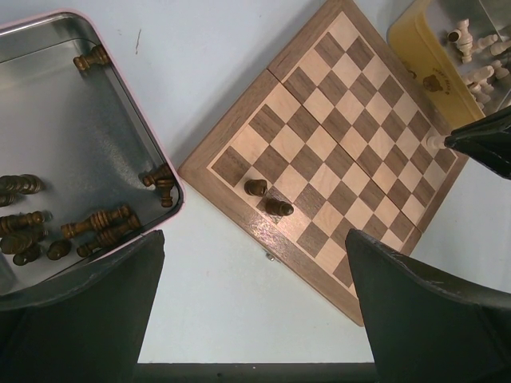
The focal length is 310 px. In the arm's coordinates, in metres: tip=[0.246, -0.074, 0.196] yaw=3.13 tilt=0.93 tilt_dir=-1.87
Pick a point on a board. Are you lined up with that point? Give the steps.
Board: at (332, 125)
Spot straight below the gripper: (193, 210)
Gap right in the image: about 0.151 m
Gap up in the image: about 0.093 m
Image right, in the arm's axes = (cos(yaw), sin(yaw)) = (cos(3.13), sin(3.13)) = (-1.000, 0.012)
Image up, in the arm's axes = (-sin(yaw), cos(yaw)) = (-0.012, -1.000)
Move = gap right * image right + gap up * image up = 0.151 * (-1.000, 0.012) + 0.093 * (-0.012, -1.000) = (-0.152, -0.091) m
Goal = tip + move = (0.246, -0.074) + (-0.152, -0.091) = (0.094, -0.165) m
Length of the move = sqrt((-0.152)^2 + (-0.091)^2) = 0.177 m
Lined up (within 0.02 m)? 0.177 >= 0.02, so no
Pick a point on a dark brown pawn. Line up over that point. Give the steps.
Dark brown pawn: at (104, 219)
Spot straight below the gripper: (193, 210)
Gap right in the image: about -0.082 m
Gap up in the image: about -0.004 m
Image right, in the arm's axes = (cos(yaw), sin(yaw)) = (cos(3.13), sin(3.13)) = (-1.000, 0.012)
Image up, in the arm's axes = (-sin(yaw), cos(yaw)) = (-0.012, -1.000)
Move = gap right * image right + gap up * image up = -0.082 * (-1.000, 0.012) + (-0.004) * (-0.012, -1.000) = (0.082, 0.003) m
Goal = tip + move = (0.246, -0.074) + (0.082, 0.003) = (0.328, -0.071) m
Length of the move = sqrt(0.082^2 + 0.003^2) = 0.082 m
Lined up before the move (within 0.02 m)? 0.082 >= 0.02, so no
